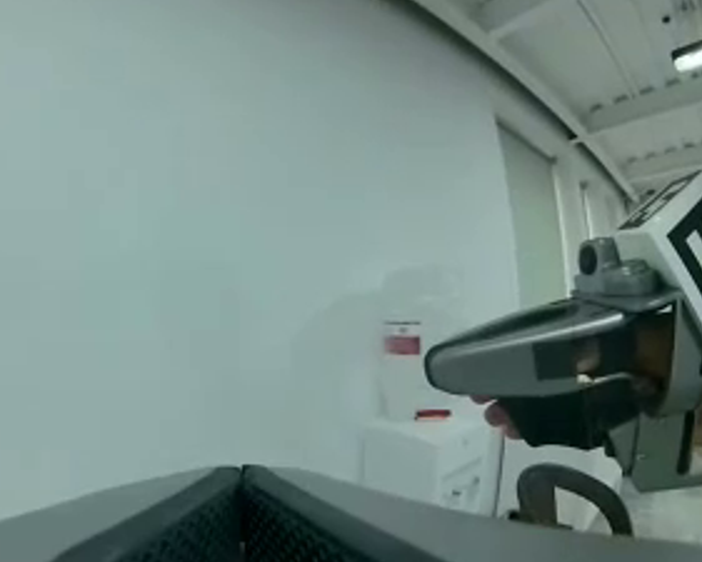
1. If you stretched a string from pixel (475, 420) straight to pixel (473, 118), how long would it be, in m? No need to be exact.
1.9
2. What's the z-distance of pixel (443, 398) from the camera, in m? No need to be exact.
1.3
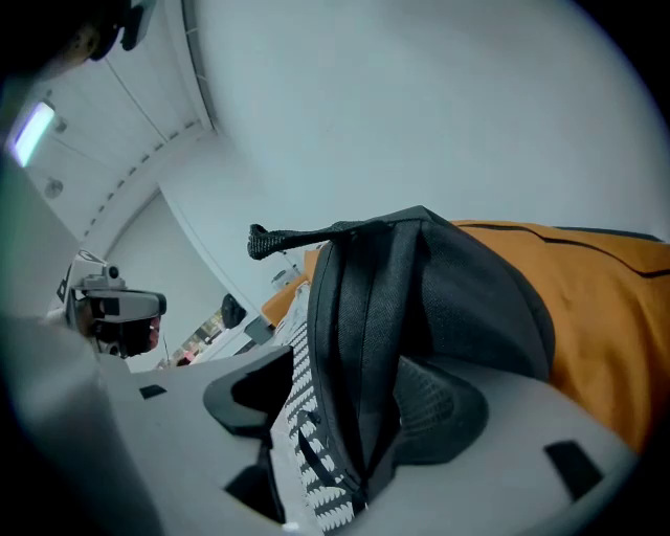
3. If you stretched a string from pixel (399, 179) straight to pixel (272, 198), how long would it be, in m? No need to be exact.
1.4
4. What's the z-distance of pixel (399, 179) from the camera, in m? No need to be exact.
0.4
